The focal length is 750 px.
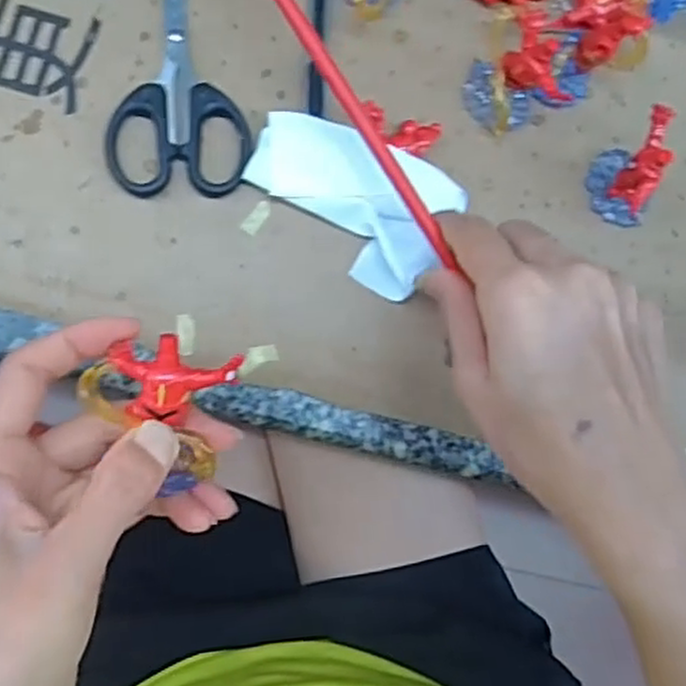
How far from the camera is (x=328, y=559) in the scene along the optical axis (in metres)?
0.51

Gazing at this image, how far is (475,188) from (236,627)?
331 mm

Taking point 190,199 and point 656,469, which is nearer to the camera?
point 656,469

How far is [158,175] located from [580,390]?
202mm

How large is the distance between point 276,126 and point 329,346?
10.6cm

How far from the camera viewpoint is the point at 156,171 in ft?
1.10

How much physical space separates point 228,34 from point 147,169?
0.08 metres

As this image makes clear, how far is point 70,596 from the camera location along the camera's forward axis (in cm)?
22.0

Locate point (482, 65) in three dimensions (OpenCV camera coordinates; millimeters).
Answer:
(68, -138, 370)

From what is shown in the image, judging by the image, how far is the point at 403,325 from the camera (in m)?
0.36

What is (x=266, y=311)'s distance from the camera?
34.9 centimetres

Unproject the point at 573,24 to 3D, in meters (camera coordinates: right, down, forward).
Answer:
(0.115, -0.161, 0.377)

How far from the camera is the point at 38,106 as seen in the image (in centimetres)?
33.0

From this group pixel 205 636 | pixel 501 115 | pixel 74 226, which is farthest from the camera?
pixel 205 636

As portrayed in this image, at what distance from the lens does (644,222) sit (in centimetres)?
38.4

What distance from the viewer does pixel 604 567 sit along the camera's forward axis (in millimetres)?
262

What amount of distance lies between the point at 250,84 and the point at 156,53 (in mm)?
47

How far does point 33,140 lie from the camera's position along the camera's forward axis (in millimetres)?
328

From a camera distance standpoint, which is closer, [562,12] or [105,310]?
[105,310]

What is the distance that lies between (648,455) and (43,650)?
0.20 m

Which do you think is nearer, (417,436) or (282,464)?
(417,436)

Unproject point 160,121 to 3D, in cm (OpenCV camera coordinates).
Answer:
(-8.5, -10.3, 33.4)

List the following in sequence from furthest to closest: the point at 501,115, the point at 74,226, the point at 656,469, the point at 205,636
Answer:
the point at 205,636 → the point at 501,115 → the point at 74,226 → the point at 656,469
